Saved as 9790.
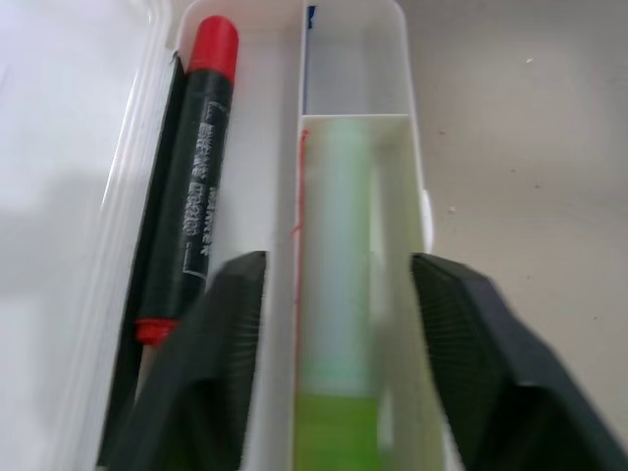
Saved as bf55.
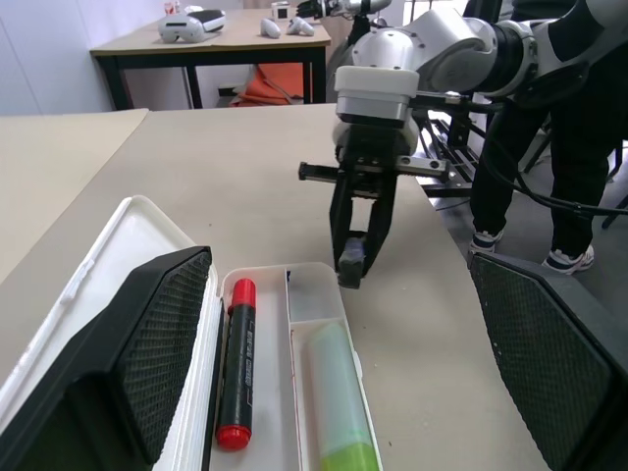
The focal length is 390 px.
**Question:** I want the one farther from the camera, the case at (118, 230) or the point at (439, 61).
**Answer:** point at (439, 61)

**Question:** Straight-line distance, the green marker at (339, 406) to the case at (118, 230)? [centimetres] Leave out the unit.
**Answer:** 16.2

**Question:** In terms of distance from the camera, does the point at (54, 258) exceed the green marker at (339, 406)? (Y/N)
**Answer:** Y

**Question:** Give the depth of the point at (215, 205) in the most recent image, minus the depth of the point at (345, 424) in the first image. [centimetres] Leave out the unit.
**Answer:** 30.9

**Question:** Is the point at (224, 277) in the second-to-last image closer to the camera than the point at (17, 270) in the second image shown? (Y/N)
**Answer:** Y

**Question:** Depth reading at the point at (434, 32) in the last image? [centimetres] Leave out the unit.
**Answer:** 30.3

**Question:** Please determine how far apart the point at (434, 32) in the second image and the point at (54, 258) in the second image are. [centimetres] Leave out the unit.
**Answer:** 37.7

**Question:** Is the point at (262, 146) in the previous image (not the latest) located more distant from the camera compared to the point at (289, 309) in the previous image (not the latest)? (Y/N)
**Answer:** Y

